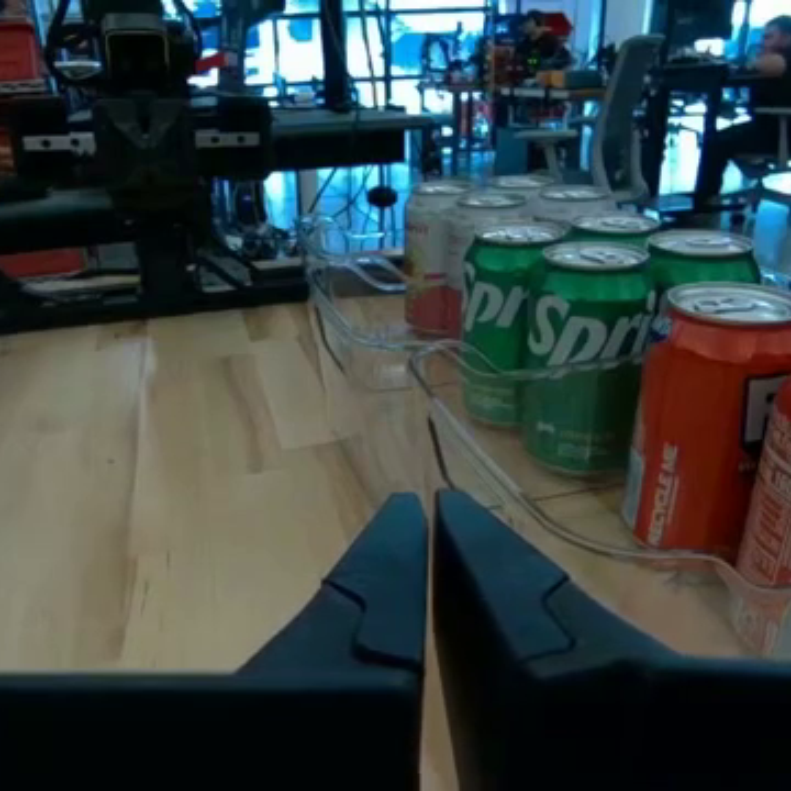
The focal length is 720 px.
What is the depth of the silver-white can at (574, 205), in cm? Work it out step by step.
True size: about 6.0 cm
Opposite edges: (532, 205), (616, 205)
Apparent size = 616 - 532 = 84 px
Depth = focal length * true size / apparent size = 720 * 6.0 / 84 = 51.4 cm
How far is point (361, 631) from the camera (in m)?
0.07
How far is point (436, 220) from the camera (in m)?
0.58
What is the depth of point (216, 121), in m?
0.55
